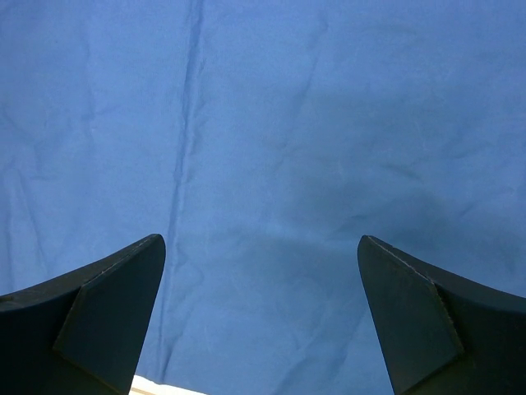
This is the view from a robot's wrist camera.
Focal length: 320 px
Input: What is the depth value of the fabric at x=264, y=133?
Output: 0.261 m
Input: The gripper needs to line up with the fabric at x=264, y=133; what side-to-side move does that take?
Output: Right 0.005 m
